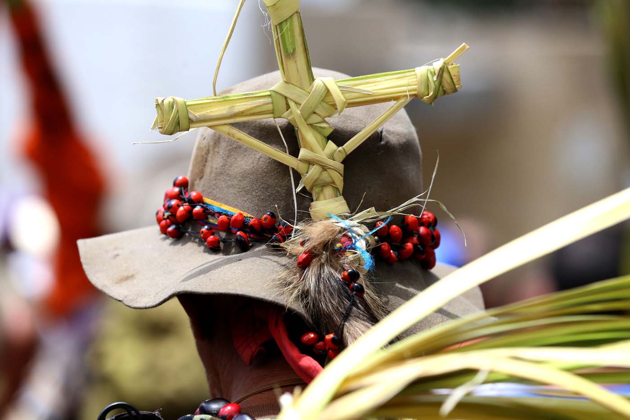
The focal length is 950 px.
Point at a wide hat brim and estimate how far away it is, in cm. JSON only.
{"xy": [232, 273], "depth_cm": 73.2}
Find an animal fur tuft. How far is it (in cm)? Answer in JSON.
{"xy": [329, 281], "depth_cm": 71.4}
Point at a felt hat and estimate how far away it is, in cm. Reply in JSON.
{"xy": [258, 194], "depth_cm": 77.6}
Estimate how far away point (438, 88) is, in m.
0.755
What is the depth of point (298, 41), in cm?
74.1
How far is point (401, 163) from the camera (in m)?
0.798
